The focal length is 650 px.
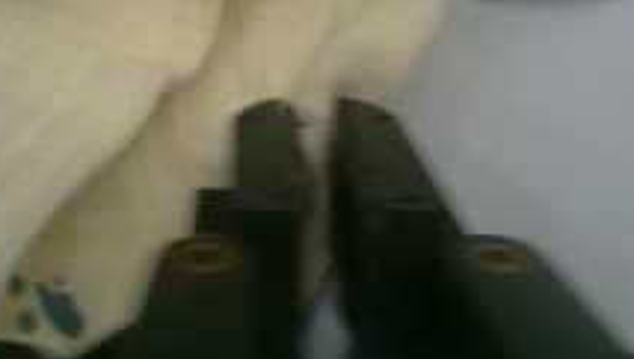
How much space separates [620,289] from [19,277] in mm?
97

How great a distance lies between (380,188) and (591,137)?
2.49 inches

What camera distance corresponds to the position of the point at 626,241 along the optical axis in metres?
0.118

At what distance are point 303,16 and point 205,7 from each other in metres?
0.019

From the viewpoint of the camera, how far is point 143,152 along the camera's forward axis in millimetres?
107

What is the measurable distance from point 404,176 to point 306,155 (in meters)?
0.017

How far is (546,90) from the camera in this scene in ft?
0.419

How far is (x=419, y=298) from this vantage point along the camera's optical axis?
7.7cm

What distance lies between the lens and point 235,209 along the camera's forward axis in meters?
0.078

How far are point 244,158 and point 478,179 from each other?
0.169 ft

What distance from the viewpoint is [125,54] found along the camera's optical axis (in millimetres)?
113

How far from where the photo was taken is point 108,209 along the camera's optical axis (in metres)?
0.101

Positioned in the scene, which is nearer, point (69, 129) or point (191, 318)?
point (191, 318)

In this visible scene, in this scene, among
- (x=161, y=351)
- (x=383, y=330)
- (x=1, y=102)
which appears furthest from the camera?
(x=1, y=102)

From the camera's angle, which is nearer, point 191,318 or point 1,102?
point 191,318

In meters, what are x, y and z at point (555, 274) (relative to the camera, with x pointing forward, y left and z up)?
(0.070, -0.024, -0.010)

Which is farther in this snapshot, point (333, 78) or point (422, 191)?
point (333, 78)

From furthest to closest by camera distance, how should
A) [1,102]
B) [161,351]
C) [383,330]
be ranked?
[1,102] > [383,330] > [161,351]

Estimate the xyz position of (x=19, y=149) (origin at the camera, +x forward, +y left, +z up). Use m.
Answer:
(0.097, 0.047, 0.005)

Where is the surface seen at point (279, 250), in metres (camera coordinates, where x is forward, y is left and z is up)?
(0.077, 0.005, -0.008)

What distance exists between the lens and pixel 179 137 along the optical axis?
11.0 centimetres

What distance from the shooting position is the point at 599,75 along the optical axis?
0.129m
